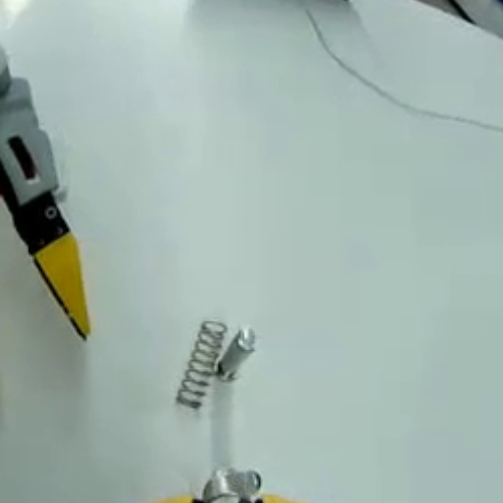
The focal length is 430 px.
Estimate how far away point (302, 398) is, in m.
0.256
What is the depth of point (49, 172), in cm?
17.8
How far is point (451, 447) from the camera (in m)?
0.259
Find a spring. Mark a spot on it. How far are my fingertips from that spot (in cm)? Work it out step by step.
Where the fingertips would meet: pixel (242, 493), depth ≈ 12.5 cm
Spring: pixel (192, 390), depth ≈ 24.5 cm
Ahead = object depth − fingertip depth = 24.5 − 12.5 = 12.0 cm
Right of the fingertips ≈ -2.5 cm
Down from the fingertips ≈ -0.8 cm
Distance = √(ahead² + right² + down²) = √(12.0² + (-2.5)² + (-0.8)²) = 12.3 cm
